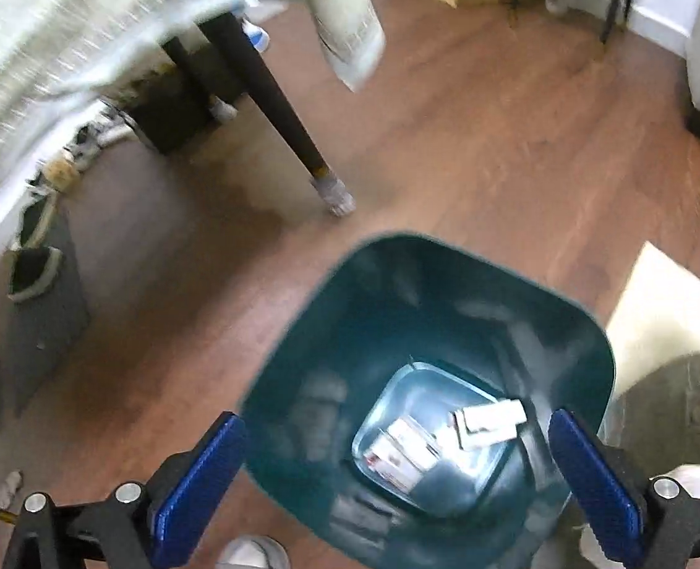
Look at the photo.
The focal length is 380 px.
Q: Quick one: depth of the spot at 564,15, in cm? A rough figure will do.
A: 98 cm, roughly.
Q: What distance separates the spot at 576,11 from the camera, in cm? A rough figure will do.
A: 100 cm, roughly.
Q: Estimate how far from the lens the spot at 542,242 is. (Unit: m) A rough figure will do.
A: 0.57 m or so.
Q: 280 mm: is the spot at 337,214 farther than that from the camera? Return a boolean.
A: True
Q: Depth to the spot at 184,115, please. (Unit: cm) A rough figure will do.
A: Close to 88 cm.
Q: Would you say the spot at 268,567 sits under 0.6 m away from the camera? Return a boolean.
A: True
